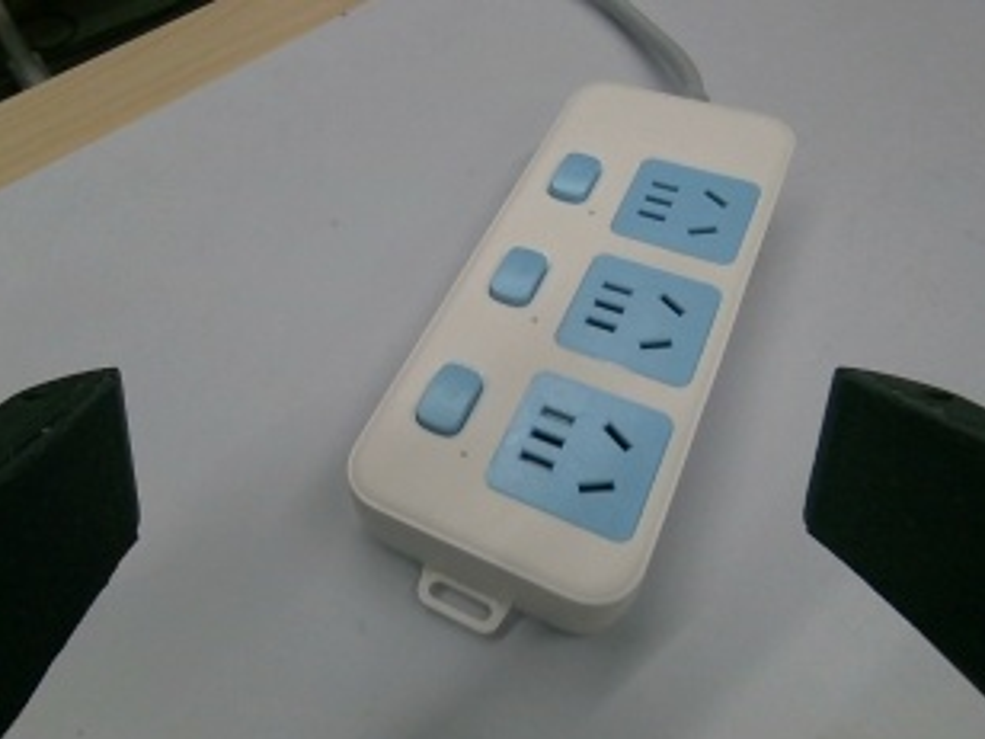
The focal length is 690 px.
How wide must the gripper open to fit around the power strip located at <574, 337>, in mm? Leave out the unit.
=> 71
